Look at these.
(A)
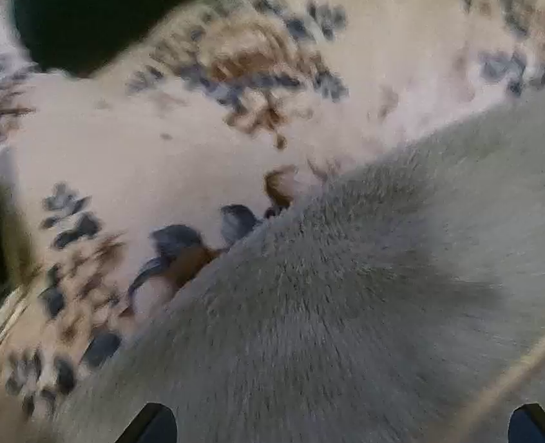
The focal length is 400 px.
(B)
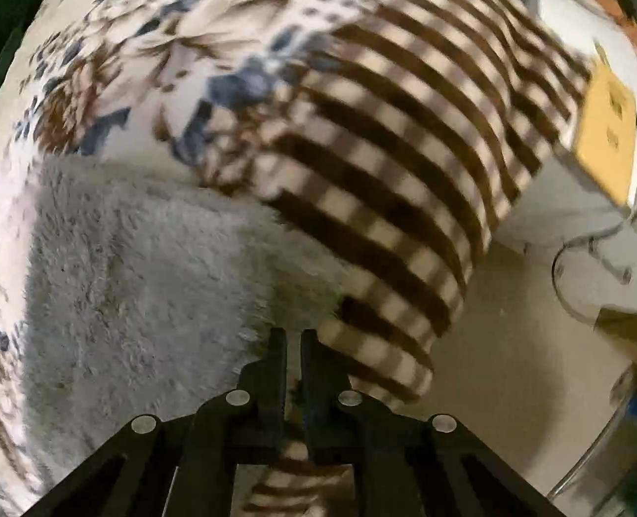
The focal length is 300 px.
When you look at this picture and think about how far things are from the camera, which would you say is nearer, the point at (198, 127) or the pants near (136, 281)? The pants near (136, 281)
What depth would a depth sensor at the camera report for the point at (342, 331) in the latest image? 17.6 cm
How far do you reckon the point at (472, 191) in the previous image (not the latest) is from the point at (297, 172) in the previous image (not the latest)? 17.1 cm
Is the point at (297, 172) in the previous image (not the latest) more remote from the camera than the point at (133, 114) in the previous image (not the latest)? No
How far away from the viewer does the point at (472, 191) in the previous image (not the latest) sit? 34.2 cm
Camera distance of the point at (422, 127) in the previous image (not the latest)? 38.2 cm
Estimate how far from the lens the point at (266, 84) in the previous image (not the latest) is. 43.0 cm
